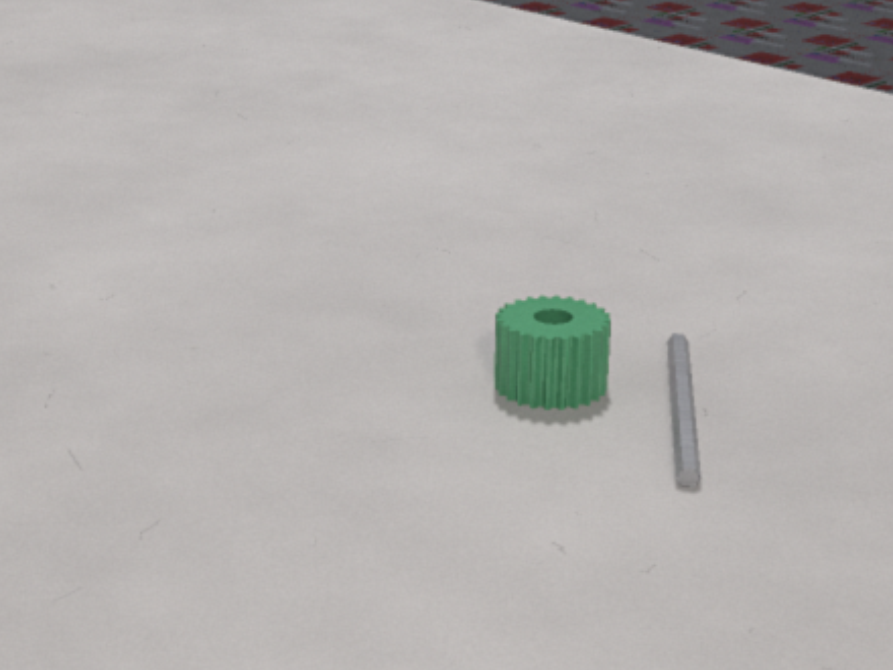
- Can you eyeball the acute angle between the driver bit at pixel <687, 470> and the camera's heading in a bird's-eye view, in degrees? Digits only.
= 5
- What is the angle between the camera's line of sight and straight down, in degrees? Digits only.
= 67
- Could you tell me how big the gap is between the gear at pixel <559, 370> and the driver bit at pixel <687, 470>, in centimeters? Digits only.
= 1
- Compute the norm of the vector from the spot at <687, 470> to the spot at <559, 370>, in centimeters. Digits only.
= 4
